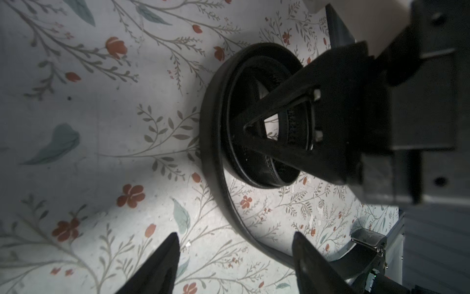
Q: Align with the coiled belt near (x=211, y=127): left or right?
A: left
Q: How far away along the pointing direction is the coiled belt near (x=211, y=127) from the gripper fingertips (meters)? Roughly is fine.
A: about 0.05 meters
